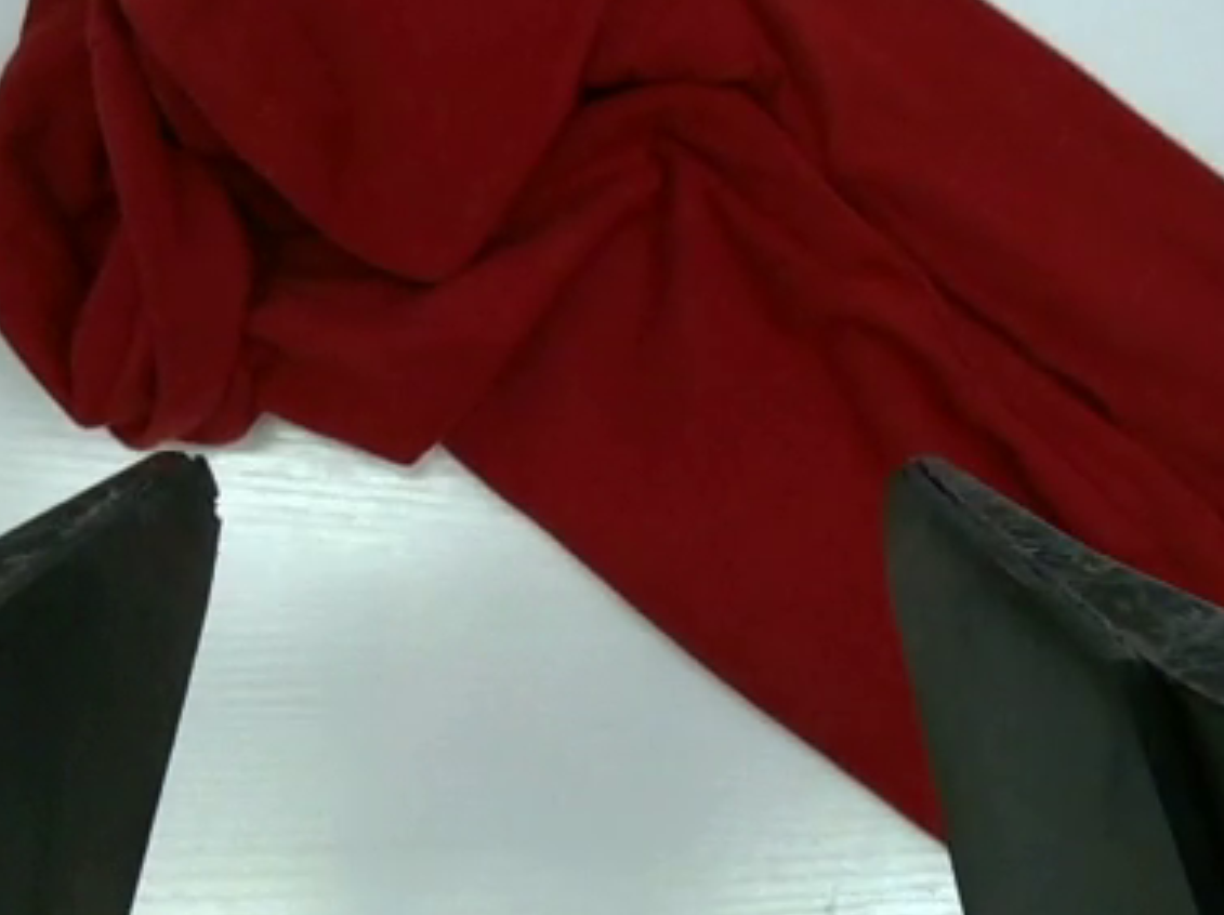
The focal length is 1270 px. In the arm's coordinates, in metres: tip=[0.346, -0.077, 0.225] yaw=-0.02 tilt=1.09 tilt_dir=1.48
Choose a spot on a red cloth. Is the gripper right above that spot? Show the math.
Red cloth: at (449, 102)
Where the gripper would land: (492, 542)
Offset right in the picture ≈ -0.013 m
Offset up in the picture ≈ 0.119 m
Picture right, in the arm's axes = (cos(yaw), sin(yaw)) = (cos(-0.02), sin(-0.02)) = (1.000, -0.020)
Picture up, in the arm's axes = (-sin(yaw), cos(yaw)) = (0.020, 1.000)
Move = offset right × picture right + offset up × picture up = -0.013 × (1.000, -0.020) + 0.119 × (0.020, 1.000) = (-0.011, 0.119) m
New position = tip + move = (0.346, -0.077) + (-0.011, 0.119) = (0.335, 0.042) m
Length of the move = √((-0.011)² + 0.119²) = 0.120 m
Lined up (within 0.02 m)? 0.120 ≥ 0.02, so no
